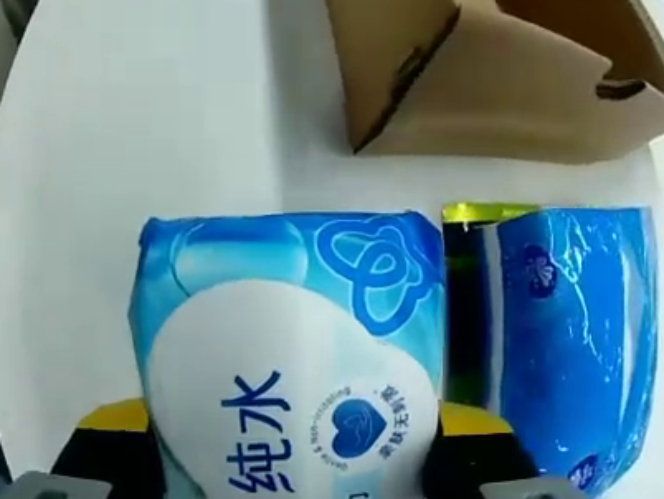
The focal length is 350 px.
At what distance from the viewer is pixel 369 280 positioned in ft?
0.294

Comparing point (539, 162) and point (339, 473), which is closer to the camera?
point (339, 473)

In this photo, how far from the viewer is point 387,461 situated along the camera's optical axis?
7.8 centimetres

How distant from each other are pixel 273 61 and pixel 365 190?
2.98 inches

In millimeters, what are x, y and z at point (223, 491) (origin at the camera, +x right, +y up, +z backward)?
(-25, -61, -68)

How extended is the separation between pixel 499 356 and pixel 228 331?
10.4 centimetres

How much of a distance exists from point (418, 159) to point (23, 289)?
19.6 centimetres

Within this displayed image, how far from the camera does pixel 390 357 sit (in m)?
0.085

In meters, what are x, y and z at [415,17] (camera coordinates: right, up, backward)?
(0.024, 0.060, -0.074)

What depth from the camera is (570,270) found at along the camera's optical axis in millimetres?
101

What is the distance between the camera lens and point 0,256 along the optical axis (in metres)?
0.111

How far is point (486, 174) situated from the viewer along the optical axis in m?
0.161

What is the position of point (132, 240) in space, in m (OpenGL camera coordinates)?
(-0.082, 0.004, -0.127)

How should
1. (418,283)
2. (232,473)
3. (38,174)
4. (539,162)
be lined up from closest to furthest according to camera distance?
(232,473) → (418,283) → (38,174) → (539,162)

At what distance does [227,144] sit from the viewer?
0.454 ft

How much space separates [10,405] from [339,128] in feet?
0.705

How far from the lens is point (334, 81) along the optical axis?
0.151 m

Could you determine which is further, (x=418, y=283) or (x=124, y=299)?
(x=124, y=299)

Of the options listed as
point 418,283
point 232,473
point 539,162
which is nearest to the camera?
point 232,473

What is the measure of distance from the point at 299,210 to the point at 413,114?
0.198 ft

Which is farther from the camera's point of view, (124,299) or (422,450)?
(124,299)

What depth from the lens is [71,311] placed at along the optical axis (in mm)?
118
